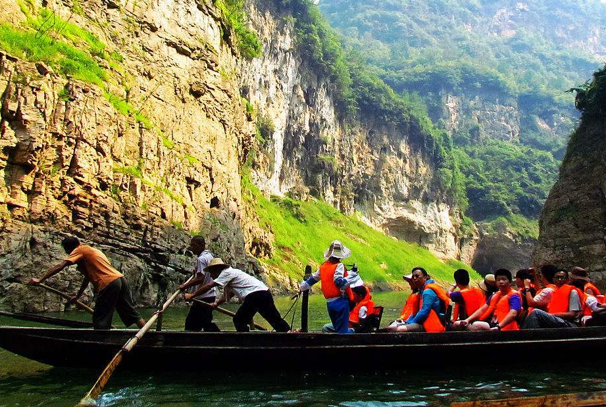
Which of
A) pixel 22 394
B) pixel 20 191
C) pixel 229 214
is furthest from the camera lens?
pixel 229 214

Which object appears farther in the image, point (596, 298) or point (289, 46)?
point (289, 46)

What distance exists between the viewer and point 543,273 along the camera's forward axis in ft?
30.9

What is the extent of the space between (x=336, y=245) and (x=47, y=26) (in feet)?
55.1

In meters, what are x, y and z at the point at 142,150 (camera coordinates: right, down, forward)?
(-6.93, -2.29, 20.96)

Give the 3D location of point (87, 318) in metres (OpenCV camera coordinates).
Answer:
(-5.94, 3.16, 13.54)

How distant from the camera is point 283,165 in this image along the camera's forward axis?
188 ft

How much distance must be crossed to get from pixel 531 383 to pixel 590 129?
1050 inches

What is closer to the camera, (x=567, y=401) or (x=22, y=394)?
(x=567, y=401)

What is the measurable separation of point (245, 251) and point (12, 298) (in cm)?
1497

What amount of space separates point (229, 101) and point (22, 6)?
12.9 m

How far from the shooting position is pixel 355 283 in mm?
9075

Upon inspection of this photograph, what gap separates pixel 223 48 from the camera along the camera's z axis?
1219 inches

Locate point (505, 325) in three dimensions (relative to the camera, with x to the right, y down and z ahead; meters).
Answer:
(3.37, 2.03, 7.98)

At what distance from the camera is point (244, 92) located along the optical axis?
48.6 m

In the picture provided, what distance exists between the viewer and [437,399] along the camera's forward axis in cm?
586

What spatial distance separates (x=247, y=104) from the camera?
34.4 meters

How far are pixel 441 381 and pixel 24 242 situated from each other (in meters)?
13.1

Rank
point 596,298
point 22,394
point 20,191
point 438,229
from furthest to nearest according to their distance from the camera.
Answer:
point 438,229 > point 20,191 > point 596,298 > point 22,394

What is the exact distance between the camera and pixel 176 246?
66.5 feet

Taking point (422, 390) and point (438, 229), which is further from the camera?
point (438, 229)

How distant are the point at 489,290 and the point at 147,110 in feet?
58.9

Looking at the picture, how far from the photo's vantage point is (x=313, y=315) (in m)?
18.9
